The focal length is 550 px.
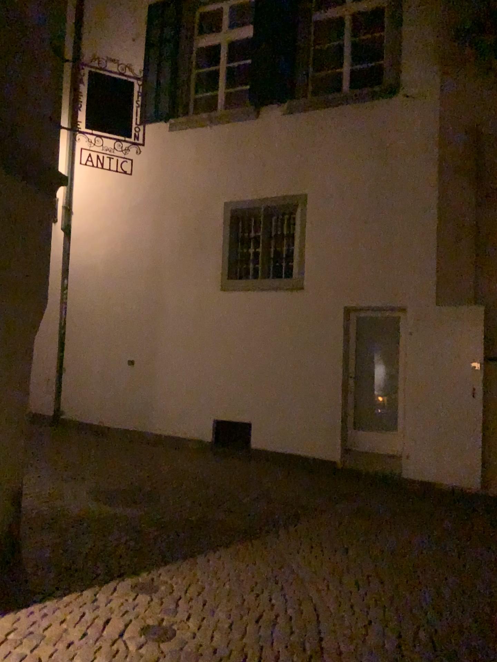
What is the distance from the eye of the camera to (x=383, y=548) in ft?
15.5

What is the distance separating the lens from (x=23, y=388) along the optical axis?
4.16 metres

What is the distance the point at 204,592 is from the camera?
12.3 ft

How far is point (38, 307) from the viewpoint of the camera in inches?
168

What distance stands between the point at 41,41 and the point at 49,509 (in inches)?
151

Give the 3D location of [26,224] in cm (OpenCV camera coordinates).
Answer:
(-163, -73, 406)

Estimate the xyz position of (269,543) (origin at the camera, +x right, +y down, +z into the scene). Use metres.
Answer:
(0.19, 1.88, 4.72)

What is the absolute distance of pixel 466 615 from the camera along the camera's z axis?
141 inches

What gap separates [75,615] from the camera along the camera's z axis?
3.30 metres

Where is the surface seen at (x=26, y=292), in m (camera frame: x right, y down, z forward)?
(-1.65, -0.23, 4.11)

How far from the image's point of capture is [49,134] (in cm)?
435

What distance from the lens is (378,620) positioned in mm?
3477

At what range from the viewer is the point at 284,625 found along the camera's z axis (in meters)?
3.35

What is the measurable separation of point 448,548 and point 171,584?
2455mm
